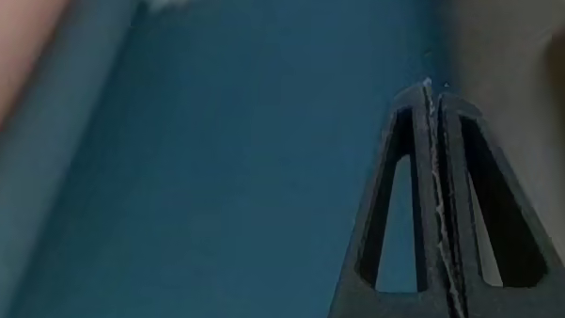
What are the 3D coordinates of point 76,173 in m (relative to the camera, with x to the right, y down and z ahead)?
(-0.265, 0.018, 0.855)

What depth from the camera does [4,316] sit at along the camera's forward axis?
0.734 metres

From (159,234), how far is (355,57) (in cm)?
34.2

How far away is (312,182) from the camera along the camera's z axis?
2.356 feet

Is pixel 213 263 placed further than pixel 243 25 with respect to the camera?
No

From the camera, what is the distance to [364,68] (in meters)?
0.815

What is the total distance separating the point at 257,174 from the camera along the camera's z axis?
2.472 ft

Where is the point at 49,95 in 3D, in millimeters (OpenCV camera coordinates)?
(-300, -84, 853)

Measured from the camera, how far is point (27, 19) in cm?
77.5

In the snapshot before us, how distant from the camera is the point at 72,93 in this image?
90.0 centimetres

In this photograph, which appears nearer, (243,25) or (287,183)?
(287,183)

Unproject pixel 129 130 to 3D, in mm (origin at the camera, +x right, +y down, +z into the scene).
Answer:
(-205, -40, 880)

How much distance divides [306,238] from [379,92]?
0.224 m

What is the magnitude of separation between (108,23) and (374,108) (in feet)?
1.541

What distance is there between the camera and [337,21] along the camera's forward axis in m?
0.895

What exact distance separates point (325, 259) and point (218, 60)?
1.282 feet

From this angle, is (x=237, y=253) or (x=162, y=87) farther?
(x=162, y=87)

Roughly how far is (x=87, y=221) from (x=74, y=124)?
0.547 ft

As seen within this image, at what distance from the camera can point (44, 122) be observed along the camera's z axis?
837mm

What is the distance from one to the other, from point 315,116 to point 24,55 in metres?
0.343

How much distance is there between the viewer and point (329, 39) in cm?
87.5
